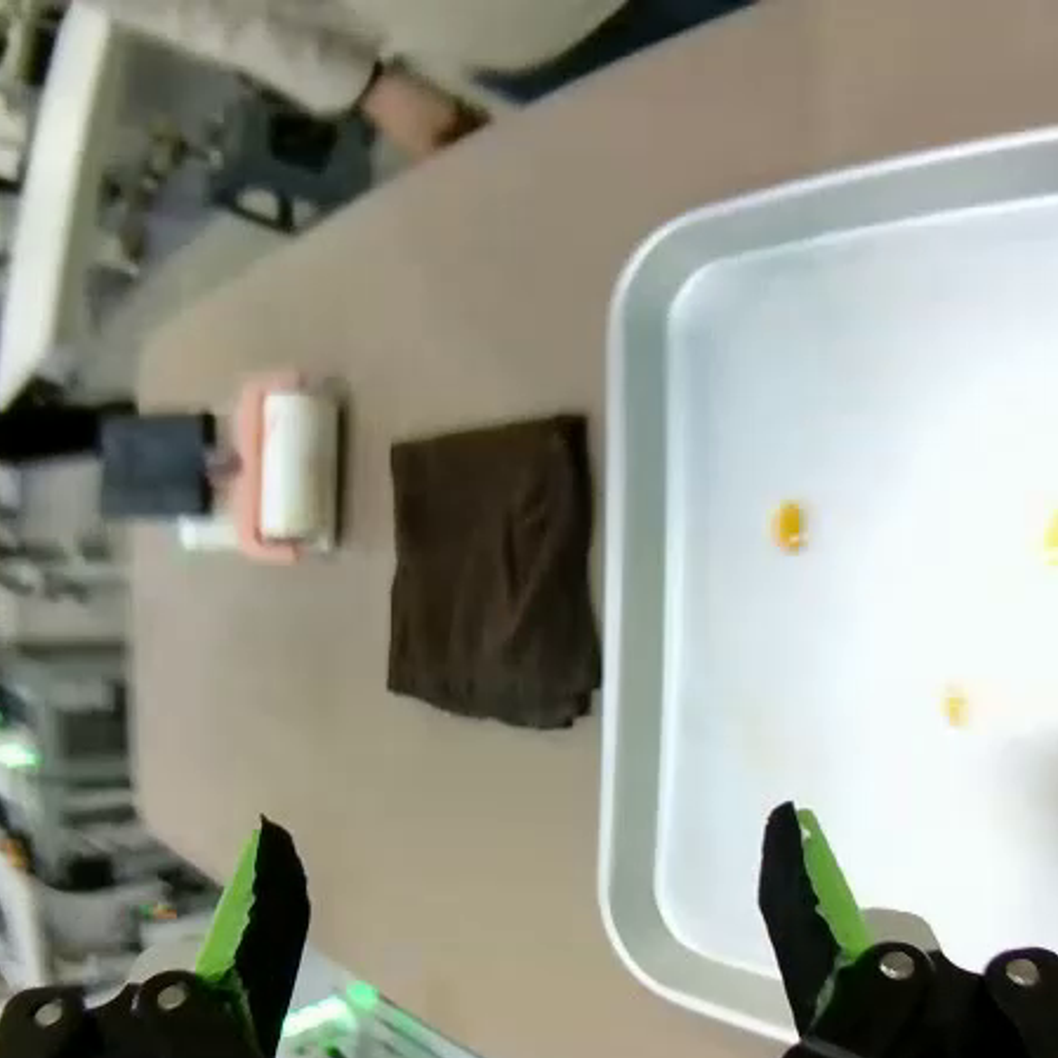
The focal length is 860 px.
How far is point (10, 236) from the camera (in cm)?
313.9
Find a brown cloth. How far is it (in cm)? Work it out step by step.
Pixel: (493, 623)
Endpoints: (494, 430), (494, 717)
Size in pixels = 717 - 430 = 287 px
Actual size ≈ 16.0 cm
Distance from the camera = focal length × actual size / size in pixels = 860 × 16.0 / 287 = 47.9 cm
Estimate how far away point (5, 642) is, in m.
2.31
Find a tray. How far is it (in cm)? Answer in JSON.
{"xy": [971, 352], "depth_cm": 28.7}
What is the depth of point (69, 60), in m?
1.66
